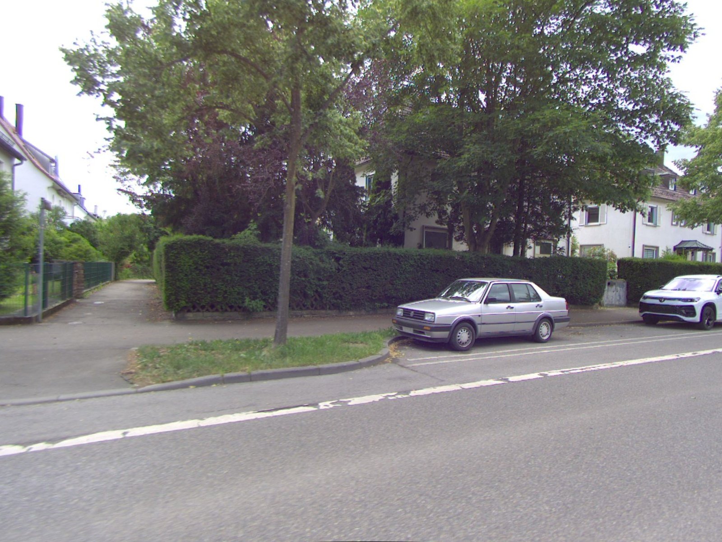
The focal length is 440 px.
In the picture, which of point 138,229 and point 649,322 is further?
point 138,229

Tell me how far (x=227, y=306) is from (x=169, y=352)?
4481mm

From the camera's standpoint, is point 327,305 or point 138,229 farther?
point 138,229

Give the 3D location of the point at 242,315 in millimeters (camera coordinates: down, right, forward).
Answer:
(1100, -3010, 11363)

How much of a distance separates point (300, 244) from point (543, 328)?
21.8 feet

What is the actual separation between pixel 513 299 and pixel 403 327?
2585 millimetres

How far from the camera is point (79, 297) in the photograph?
14.9m

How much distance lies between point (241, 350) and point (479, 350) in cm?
431

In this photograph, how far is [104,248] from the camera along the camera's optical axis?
29.9m

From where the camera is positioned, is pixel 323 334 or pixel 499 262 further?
pixel 499 262

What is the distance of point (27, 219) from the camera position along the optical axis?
10.7m

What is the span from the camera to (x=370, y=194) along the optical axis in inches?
816

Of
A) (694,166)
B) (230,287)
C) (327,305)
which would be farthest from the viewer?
(694,166)

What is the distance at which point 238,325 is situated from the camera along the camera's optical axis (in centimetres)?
1001

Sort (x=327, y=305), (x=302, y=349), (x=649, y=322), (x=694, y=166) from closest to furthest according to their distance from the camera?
(x=302, y=349) < (x=327, y=305) < (x=649, y=322) < (x=694, y=166)

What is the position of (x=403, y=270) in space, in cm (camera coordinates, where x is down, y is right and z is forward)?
(-2, 128, 1318)

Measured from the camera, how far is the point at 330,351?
7.25m

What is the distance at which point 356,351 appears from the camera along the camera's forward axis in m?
7.35

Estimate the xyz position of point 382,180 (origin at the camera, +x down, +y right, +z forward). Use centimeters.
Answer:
(-406, 100, 2075)

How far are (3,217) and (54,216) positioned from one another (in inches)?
883

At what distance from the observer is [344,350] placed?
7271 mm

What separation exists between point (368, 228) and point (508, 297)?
11204mm

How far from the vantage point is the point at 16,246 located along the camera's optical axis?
1062cm
